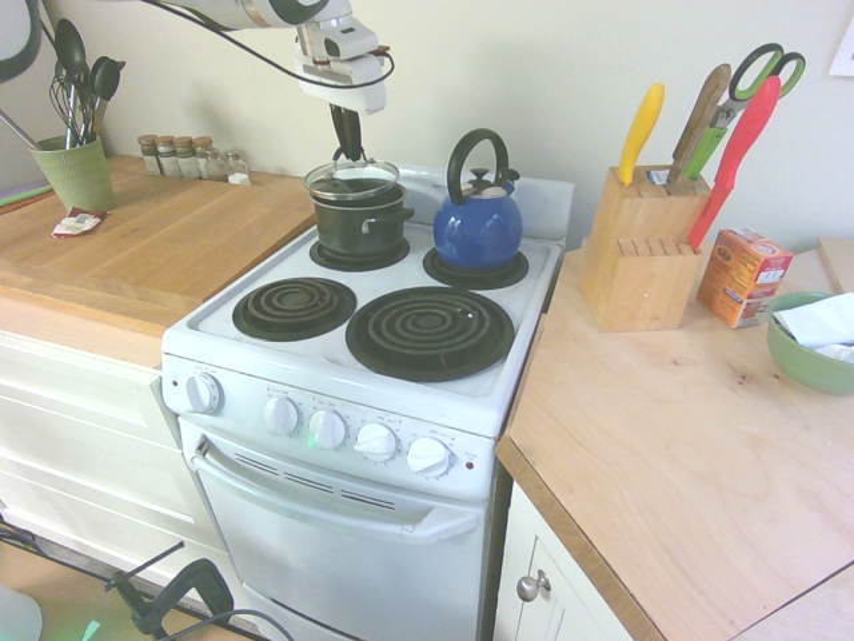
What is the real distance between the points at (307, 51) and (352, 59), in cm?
7.9
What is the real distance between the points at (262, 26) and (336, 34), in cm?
10.0
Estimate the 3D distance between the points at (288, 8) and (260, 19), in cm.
4.6
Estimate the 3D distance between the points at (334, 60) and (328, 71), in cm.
5.1
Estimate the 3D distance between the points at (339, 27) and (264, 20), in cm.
11.3
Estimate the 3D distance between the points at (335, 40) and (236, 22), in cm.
12.8
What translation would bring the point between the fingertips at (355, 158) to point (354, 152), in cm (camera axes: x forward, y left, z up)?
-1.7, 0.0, 0.4
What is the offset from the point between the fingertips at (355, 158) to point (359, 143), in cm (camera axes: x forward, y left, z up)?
-2.1, -1.0, 1.8
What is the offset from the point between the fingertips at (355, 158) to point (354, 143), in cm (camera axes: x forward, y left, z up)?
-2.8, -0.2, 1.6
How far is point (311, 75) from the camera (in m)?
0.834
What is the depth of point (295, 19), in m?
0.661
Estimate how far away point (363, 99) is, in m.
0.752
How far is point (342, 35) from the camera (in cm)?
72.5
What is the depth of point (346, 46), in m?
0.712
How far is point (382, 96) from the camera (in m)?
0.764
